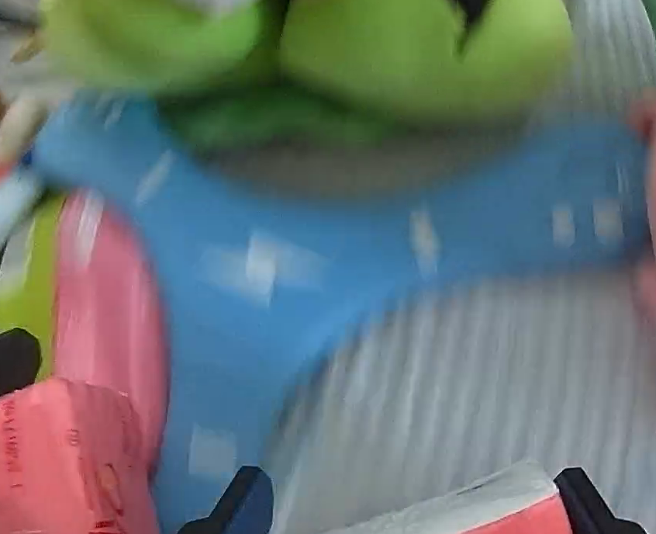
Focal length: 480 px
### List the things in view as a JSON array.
["large blue glossy object", "green rounded object", "pink glossy object", "pinkish-red printed wrapper", "red and white item", "grey ribbed surface", "black gripper tips", "part of a hand"]

### How far does point <259, 448> lie from the point of view of this shot? (Unit: cm) Use a full sentence.
Along the camera's viewing axis, point <259, 448> is 12.3 cm out.

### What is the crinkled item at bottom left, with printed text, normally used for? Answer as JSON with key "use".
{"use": "wrapping or packaging a product"}

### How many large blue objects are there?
Just one

### Is the point seen at <329, 245> in front of the point seen at <407, 20>, as seen from the camera? Reply YES or NO.
NO

### From this vantage point, how far off is the point seen at <562, 386>? (Unit: cm) Use a full sentence.
The depth of the point seen at <562, 386> is 11.9 cm.

### Camera distance of point <233, 434>? (Unit: cm) Use a full sentence.
From where the picture was taken, point <233, 434> is about 12.4 cm away.

